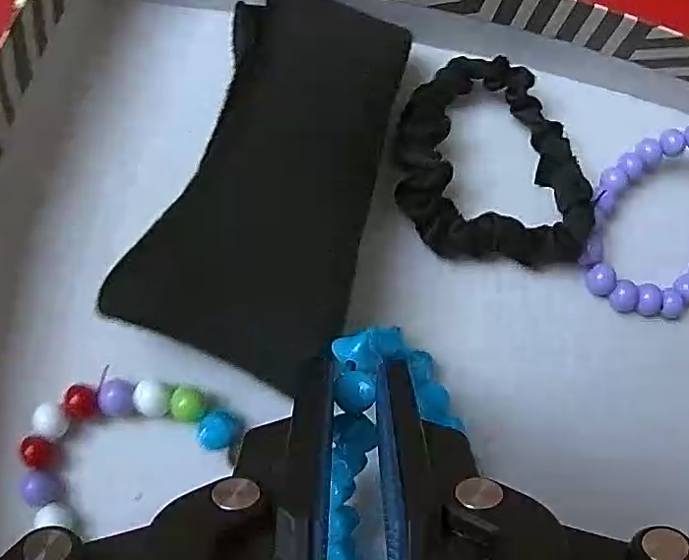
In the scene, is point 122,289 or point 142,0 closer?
point 122,289

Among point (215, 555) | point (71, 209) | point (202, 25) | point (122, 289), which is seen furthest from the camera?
point (202, 25)

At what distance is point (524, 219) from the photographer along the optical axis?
17.3 cm

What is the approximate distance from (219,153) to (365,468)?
0.274 feet

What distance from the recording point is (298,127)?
140 millimetres

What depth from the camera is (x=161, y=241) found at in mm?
129

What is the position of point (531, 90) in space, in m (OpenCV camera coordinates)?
(0.062, -0.062, 0.187)

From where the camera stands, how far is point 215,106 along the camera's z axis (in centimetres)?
16.9

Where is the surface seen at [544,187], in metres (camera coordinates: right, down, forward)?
(0.061, -0.028, 0.177)

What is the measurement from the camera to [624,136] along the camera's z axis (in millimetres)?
188

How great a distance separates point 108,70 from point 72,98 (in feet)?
0.051

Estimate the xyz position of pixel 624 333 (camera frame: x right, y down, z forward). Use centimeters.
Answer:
(8.4, 1.7, 16.9)

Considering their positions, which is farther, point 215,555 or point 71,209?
point 71,209

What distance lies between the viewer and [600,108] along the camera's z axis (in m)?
0.189

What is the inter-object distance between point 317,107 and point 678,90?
0.440 ft

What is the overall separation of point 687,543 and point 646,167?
14.7 cm

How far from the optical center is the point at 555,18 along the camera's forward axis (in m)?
0.166

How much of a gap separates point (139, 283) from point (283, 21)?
0.259 ft

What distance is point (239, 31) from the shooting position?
0.497 feet

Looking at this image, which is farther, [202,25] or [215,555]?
[202,25]

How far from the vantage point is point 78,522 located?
0.440ft

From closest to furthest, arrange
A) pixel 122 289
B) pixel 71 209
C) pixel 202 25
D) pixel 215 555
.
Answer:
pixel 215 555 → pixel 122 289 → pixel 71 209 → pixel 202 25

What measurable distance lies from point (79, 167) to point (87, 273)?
1.22 inches
